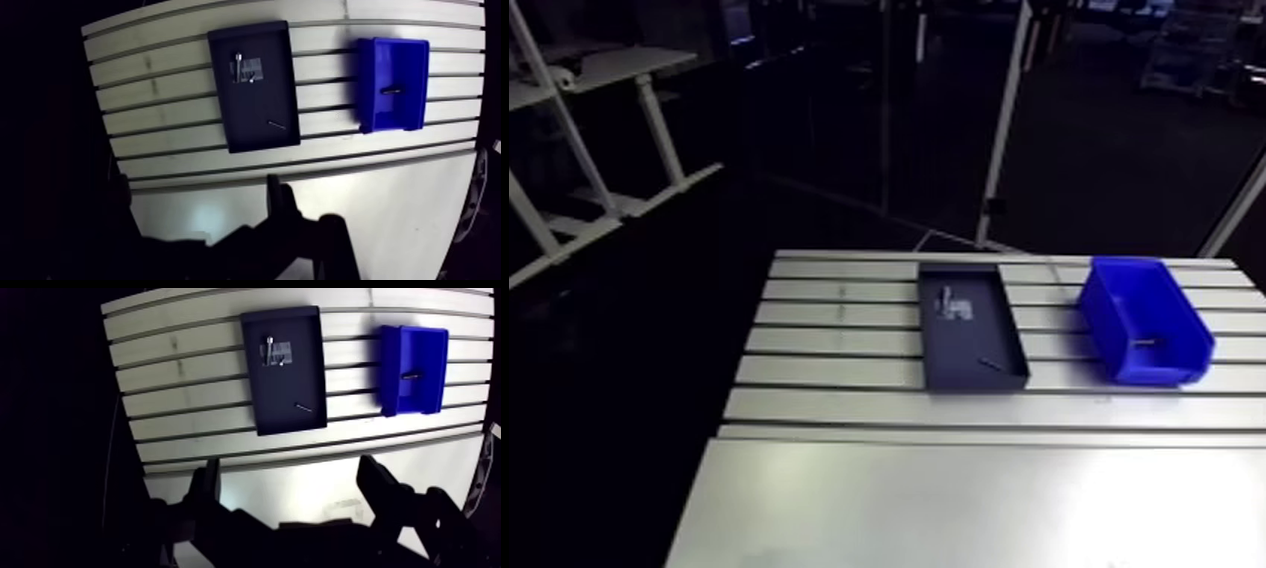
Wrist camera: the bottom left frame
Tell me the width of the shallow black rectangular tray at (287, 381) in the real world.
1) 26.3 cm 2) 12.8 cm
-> 2
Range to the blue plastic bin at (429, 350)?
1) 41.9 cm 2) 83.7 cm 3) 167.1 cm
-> 1
